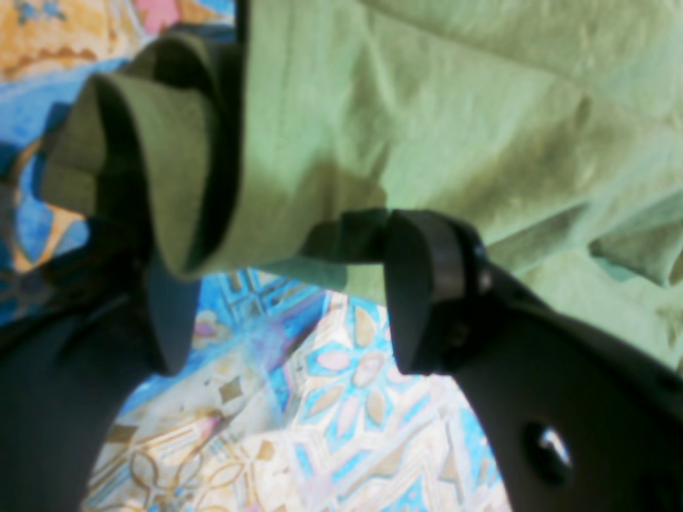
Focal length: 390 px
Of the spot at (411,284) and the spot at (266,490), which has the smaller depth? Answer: The spot at (411,284).
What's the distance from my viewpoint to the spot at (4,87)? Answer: 81mm.
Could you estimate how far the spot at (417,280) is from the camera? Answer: 88mm.
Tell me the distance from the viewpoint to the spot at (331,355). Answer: 149mm.
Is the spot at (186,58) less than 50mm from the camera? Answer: Nope.
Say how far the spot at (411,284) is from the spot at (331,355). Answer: 70mm.
